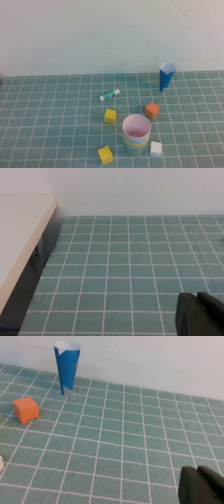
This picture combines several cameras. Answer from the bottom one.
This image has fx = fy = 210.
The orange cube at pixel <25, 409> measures 4.9 cm across.
